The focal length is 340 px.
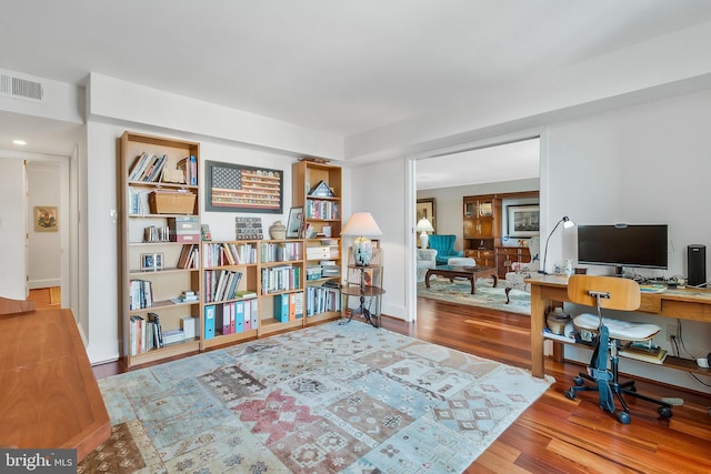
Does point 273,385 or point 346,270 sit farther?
point 346,270

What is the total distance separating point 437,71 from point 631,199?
1.82 meters

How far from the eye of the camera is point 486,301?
17.7 feet

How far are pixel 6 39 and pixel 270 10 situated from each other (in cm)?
183

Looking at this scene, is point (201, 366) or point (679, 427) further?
point (201, 366)

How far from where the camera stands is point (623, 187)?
8.81ft

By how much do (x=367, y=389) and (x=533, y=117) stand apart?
261 centimetres

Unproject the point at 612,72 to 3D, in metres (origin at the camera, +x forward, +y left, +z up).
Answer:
(2.47, -1.87, 1.19)

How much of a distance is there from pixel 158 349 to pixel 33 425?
2.73 m

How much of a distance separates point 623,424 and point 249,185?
3853 millimetres

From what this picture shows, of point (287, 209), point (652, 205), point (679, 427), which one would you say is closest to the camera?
point (679, 427)

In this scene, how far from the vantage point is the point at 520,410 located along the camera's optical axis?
2.20 meters

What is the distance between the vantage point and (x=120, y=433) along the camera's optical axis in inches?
75.9

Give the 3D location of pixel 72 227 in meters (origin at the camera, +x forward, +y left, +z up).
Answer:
(4.04, 3.36, 0.12)

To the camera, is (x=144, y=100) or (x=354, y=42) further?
(x=144, y=100)

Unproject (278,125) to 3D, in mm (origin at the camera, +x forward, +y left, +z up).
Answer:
(3920, 890, 1280)

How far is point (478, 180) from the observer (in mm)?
8453

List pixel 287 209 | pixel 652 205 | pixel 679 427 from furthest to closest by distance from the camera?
pixel 287 209 > pixel 652 205 > pixel 679 427

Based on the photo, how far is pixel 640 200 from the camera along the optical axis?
8.57 feet

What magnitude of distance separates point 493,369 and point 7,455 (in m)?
2.91

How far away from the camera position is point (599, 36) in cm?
224

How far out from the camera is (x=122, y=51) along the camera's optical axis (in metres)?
2.41

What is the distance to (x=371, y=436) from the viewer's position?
6.26 feet
